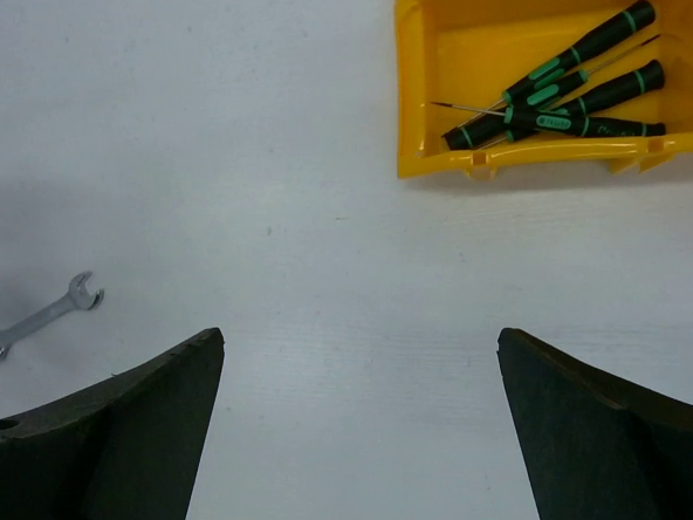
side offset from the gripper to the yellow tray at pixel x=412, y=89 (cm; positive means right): +3.5
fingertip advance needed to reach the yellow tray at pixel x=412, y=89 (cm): 20.3
